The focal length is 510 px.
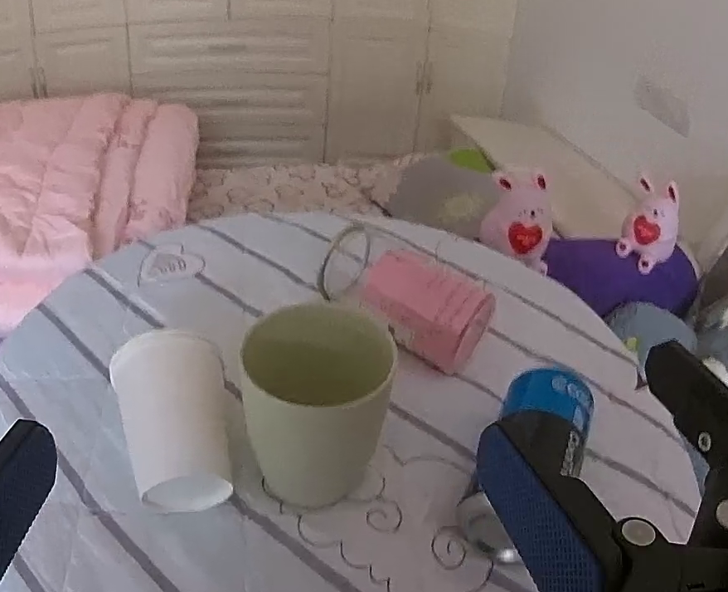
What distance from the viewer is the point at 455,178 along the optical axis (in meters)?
1.343

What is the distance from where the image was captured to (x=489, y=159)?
1477mm

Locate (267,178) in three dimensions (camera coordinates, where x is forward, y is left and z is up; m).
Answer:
(1.567, 0.300, 0.373)

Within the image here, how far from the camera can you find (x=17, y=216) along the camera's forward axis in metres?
0.781

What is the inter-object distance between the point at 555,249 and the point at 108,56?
172.2cm

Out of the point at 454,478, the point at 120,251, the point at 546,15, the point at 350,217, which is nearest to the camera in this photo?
the point at 454,478

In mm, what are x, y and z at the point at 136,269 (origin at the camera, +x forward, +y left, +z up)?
(432, 205, 24)

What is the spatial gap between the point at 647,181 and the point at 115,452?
0.937 m

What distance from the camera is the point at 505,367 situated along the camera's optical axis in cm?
40.0

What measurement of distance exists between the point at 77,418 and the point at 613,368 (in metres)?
0.428

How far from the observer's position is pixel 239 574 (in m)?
0.239

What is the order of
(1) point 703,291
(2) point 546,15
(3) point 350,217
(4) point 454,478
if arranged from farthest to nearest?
(2) point 546,15 → (1) point 703,291 → (3) point 350,217 → (4) point 454,478

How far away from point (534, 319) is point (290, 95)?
171.6 cm

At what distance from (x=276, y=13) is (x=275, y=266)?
63.93 inches

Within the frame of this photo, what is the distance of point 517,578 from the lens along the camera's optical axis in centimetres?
25.8

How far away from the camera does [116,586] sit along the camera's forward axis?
21.5 cm

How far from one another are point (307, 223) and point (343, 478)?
32.3 centimetres

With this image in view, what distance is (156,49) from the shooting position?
166.3 centimetres

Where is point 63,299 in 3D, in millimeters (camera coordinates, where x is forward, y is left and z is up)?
(387, 257, -5)

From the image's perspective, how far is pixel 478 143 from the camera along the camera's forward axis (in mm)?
1557

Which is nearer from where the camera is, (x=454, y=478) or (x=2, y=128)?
(x=454, y=478)

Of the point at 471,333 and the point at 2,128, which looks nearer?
the point at 471,333

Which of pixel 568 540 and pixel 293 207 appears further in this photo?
pixel 293 207
